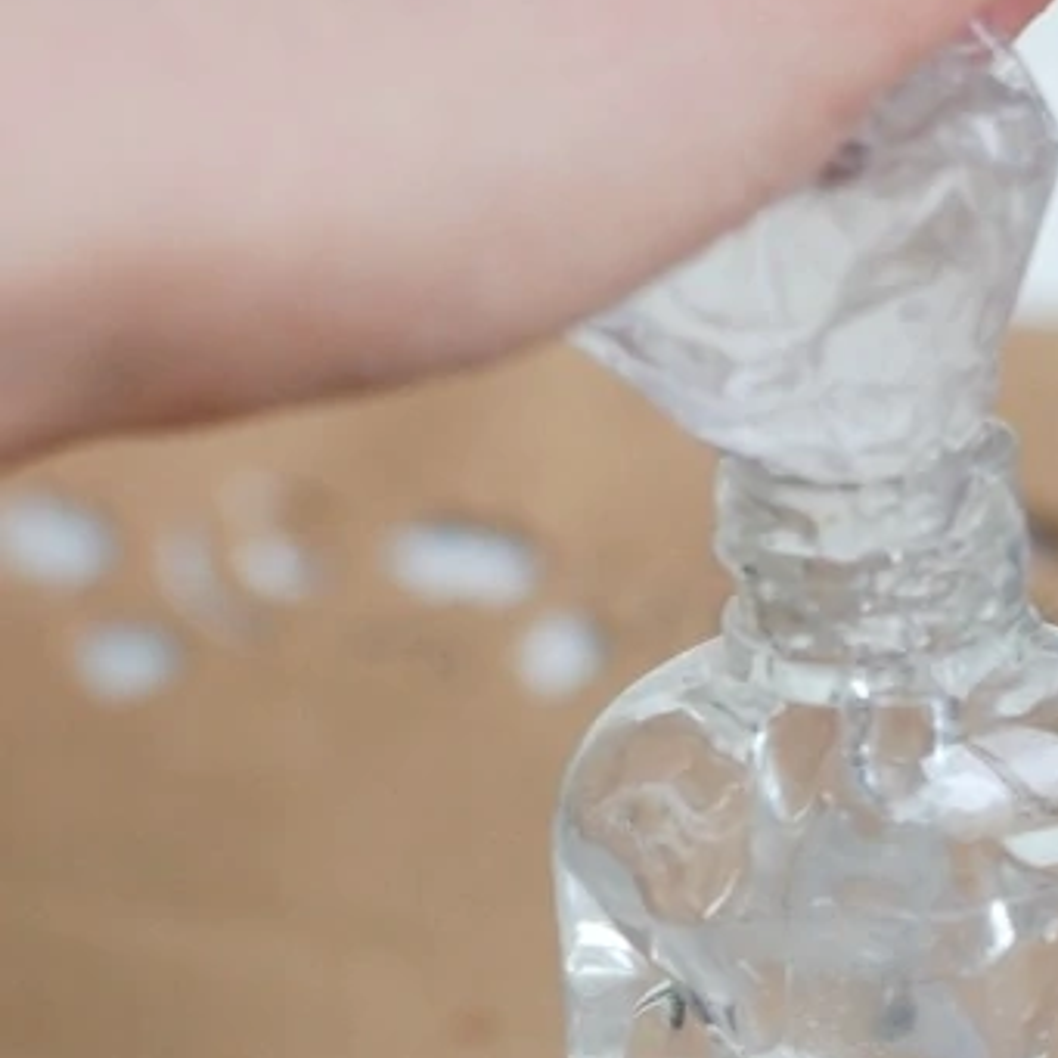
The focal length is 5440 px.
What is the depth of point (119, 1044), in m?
0.473
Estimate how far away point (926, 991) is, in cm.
37.1
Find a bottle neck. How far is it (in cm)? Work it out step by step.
Pixel: (879, 566)
Opposite edges: (730, 572), (1028, 556)
Span in pixels = √((1028 - 730)² + (572 - 556)²) = 298 px
Actual span ≈ 2.0 cm
Depth = focal length × actual span / span in pixels = 5440 × 2.0 / 298 = 36.5 cm
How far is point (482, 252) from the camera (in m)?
0.317
